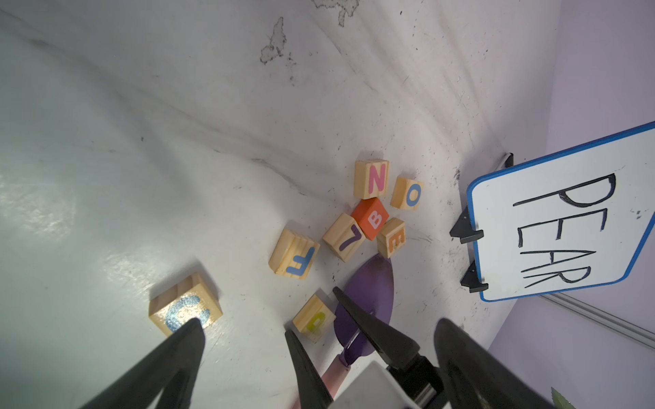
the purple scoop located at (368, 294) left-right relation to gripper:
Right
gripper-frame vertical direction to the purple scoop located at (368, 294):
Down
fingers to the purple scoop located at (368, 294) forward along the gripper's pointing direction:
10.7 centimeters
